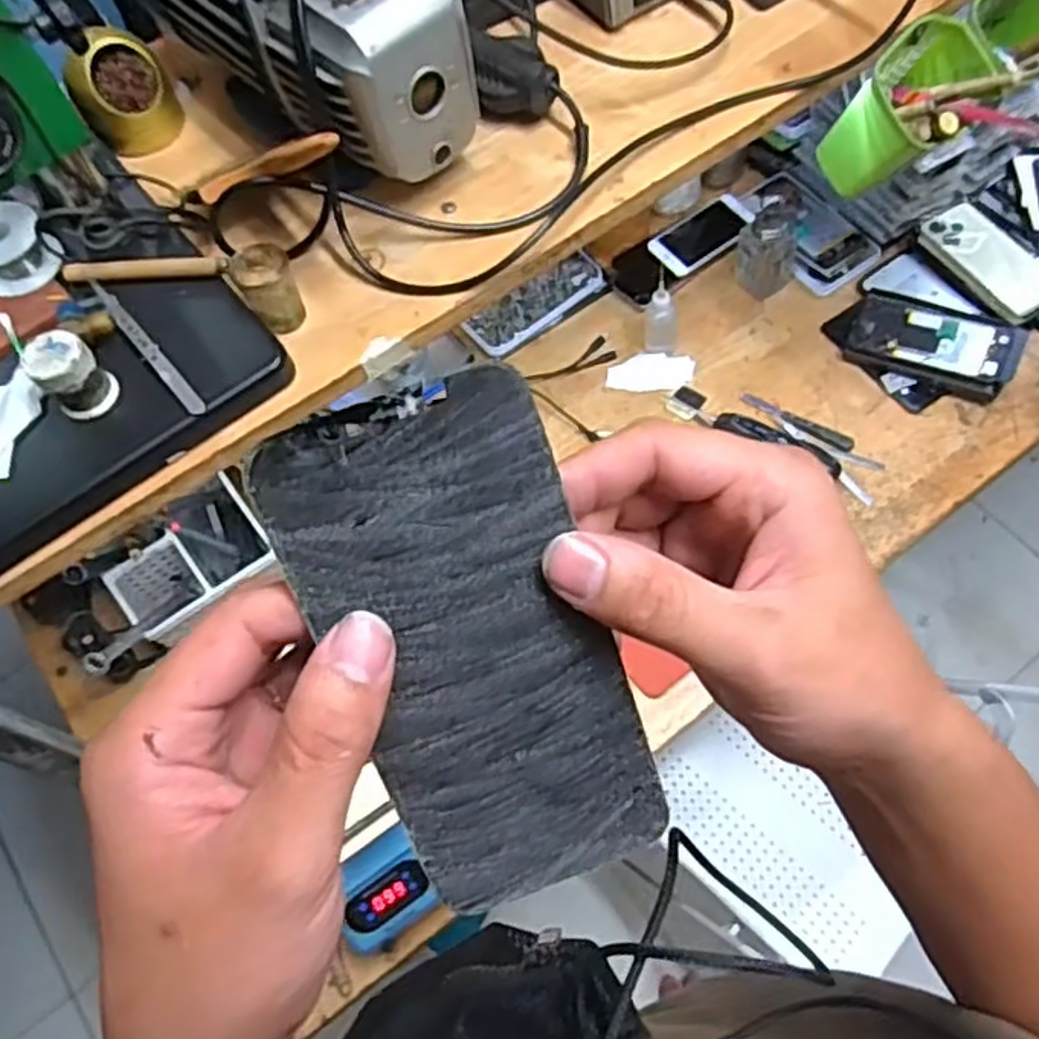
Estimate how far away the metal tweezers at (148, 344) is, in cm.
54.4
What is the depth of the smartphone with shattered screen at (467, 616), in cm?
24.6
